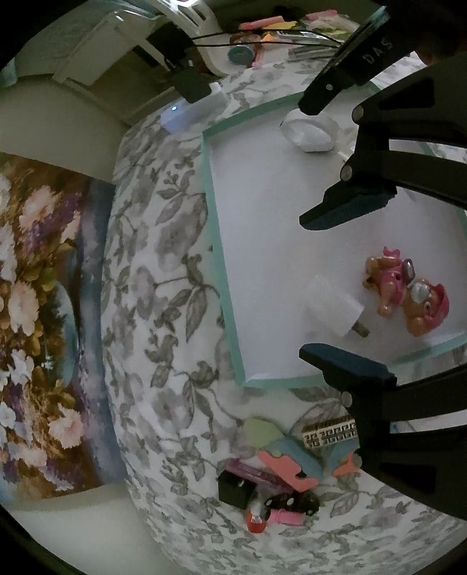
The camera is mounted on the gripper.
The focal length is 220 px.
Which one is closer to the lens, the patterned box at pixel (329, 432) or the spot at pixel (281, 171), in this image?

patterned box at pixel (329, 432)

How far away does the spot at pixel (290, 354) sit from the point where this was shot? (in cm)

18.6

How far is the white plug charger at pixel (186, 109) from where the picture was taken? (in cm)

25.2

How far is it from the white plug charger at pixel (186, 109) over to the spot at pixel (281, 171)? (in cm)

21.0

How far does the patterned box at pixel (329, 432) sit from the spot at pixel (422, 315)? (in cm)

12.4

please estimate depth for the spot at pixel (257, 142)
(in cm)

21.9

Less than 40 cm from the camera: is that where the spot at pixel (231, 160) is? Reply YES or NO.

YES

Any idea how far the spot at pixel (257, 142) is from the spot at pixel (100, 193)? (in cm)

29.3

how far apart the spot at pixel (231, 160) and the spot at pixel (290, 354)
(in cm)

22.1

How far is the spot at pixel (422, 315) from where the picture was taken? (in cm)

12.0

